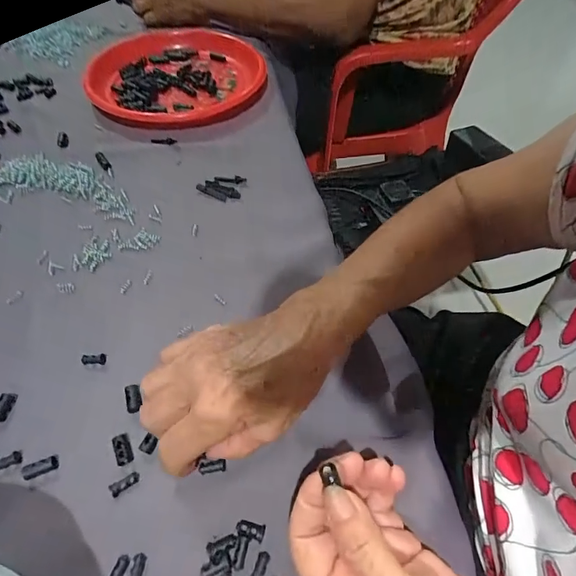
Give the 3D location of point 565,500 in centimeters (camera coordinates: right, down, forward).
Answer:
(16.1, 12.3, 24.1)

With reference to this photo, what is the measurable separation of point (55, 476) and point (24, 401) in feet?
0.207

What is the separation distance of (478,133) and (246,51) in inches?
15.54

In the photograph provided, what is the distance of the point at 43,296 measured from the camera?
346 millimetres

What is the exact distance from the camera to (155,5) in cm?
63.6

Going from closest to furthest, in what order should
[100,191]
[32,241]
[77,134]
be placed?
[32,241], [100,191], [77,134]

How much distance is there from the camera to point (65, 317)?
1.097 feet

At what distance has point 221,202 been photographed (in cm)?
42.1

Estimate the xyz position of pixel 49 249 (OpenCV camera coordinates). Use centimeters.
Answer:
(-21.5, -3.5, 37.4)

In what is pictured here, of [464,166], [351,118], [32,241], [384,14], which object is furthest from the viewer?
[351,118]

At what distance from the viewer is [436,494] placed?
0.856 ft

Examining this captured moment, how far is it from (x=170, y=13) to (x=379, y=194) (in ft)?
1.387

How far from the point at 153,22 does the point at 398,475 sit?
0.712 meters

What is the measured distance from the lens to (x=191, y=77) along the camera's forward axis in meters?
0.534

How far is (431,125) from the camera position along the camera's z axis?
0.792 m

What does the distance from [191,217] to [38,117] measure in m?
0.272

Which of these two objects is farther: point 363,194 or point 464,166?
point 464,166

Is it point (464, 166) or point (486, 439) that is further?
point (464, 166)

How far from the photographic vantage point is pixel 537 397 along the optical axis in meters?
0.249

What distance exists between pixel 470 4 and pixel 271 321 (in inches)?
26.92

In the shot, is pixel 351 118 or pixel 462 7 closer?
pixel 462 7

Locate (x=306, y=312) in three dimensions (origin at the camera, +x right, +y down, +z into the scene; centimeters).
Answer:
(1.1, 1.4, 24.6)

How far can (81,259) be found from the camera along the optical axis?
1.210ft
